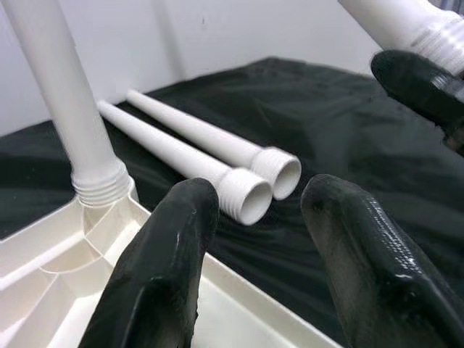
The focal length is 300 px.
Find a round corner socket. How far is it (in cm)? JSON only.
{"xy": [243, 192], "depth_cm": 24.7}
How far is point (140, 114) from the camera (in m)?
0.49
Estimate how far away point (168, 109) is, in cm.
44.1
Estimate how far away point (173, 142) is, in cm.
33.3
